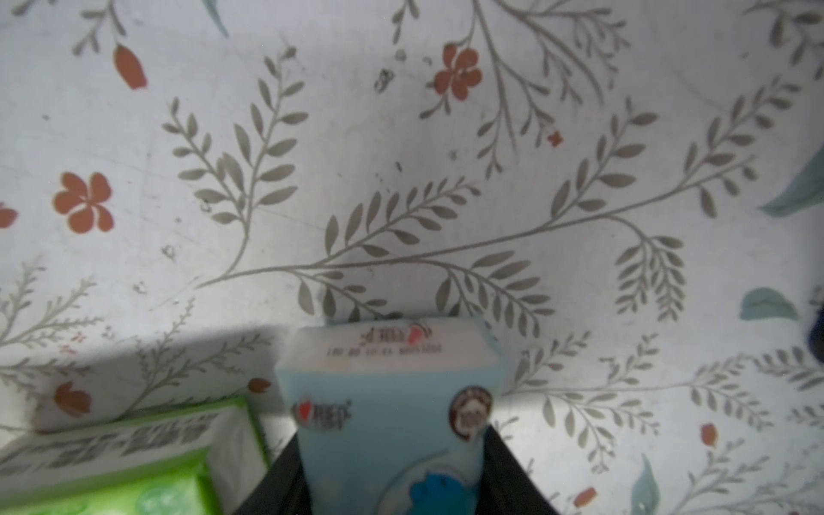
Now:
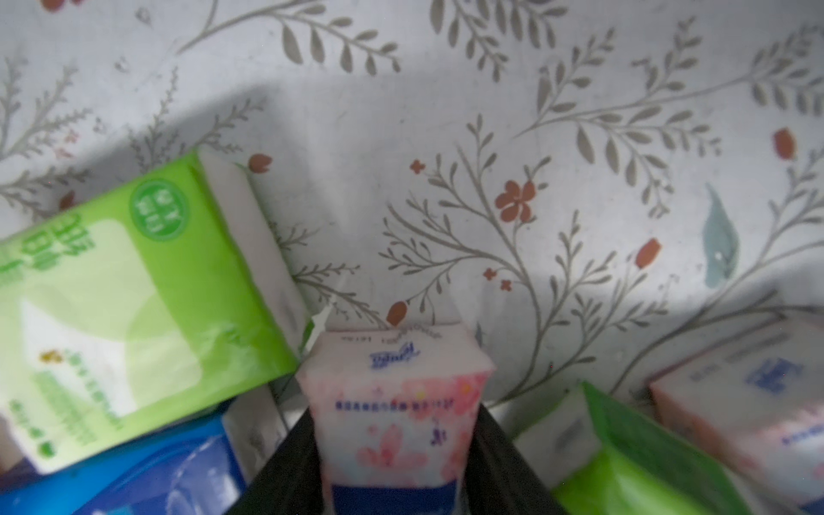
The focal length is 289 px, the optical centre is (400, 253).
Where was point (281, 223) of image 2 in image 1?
[269, 435]
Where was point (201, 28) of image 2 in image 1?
[223, 271]
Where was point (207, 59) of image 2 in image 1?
[224, 296]
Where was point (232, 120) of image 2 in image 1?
[239, 348]
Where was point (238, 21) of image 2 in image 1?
[260, 271]
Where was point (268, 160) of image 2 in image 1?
[267, 384]
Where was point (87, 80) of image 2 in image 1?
[103, 294]
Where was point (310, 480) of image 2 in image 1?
on the gripper
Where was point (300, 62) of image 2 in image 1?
[312, 312]
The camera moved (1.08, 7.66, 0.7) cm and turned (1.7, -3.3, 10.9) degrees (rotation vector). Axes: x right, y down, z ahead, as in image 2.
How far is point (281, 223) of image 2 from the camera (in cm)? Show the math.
Same point in image 1: (269, 435)
Lens distortion: small, but non-square pixels can throw off triangulation
Depth by eye ~ 9.2 cm
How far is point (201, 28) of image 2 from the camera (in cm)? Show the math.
Same point in image 1: (223, 271)
Lens distortion: small, but non-square pixels can throw off triangulation
Depth by eye ~ 8.2 cm
